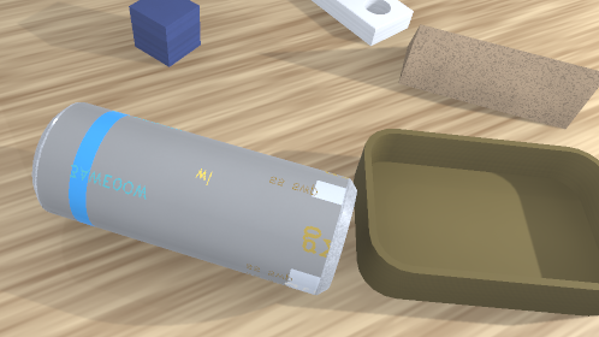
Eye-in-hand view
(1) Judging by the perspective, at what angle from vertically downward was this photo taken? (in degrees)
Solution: 40 degrees
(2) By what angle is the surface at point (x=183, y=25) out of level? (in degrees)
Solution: 90 degrees
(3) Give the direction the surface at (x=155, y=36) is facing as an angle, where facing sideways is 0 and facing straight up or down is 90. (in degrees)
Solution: 0 degrees
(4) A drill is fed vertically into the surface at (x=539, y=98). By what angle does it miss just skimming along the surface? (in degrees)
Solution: 0 degrees
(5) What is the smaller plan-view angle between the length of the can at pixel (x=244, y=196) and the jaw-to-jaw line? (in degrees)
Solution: 17 degrees
